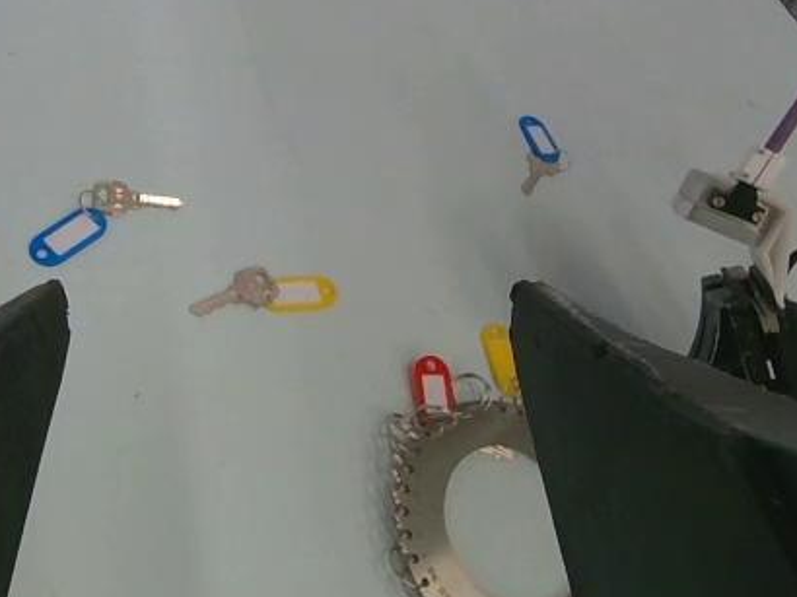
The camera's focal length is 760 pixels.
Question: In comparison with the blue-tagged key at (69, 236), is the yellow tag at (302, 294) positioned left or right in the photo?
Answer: right

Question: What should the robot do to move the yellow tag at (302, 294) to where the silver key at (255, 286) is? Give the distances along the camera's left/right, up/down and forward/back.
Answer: left: 0.028 metres, up: 0.005 metres, back: 0.007 metres

